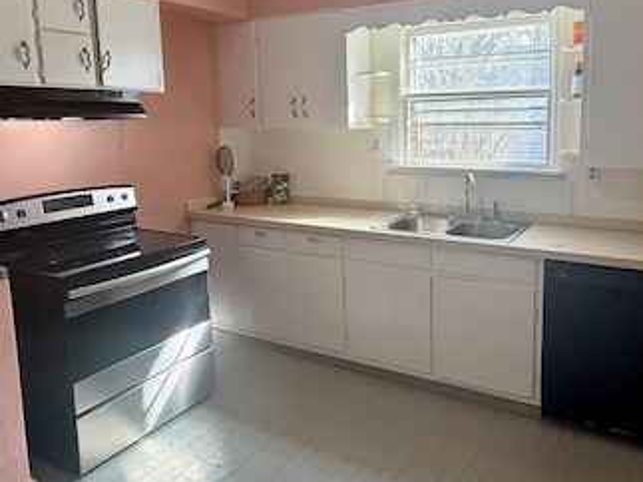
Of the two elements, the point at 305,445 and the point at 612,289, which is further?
the point at 305,445

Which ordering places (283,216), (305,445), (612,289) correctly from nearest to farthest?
(612,289)
(305,445)
(283,216)

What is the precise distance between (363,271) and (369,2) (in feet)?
5.22

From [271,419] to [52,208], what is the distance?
1.54 meters

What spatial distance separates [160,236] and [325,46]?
147cm

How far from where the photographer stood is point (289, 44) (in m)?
3.39

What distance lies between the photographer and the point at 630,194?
2.56 m

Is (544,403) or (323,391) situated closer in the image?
(544,403)

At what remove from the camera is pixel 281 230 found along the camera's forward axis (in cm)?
334

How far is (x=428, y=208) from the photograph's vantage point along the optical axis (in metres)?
3.29

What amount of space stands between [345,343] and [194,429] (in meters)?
0.89

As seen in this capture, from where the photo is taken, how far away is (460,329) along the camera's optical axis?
2.74 meters

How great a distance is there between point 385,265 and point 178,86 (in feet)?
6.10

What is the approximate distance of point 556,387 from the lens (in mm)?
2477

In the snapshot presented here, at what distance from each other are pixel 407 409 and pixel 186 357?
1168mm

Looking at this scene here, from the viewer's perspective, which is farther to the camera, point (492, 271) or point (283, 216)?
point (283, 216)

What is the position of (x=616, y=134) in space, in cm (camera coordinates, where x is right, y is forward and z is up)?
(144, 232, 51)

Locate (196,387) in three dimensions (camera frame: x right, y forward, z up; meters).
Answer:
(-0.61, 3.04, -0.74)

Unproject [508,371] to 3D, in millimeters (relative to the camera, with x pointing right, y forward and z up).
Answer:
(960, 2625, -651)

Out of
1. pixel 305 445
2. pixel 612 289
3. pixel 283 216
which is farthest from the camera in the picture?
pixel 283 216

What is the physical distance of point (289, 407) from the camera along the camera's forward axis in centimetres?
297

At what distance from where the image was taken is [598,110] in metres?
2.34

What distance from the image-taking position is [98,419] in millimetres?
2593
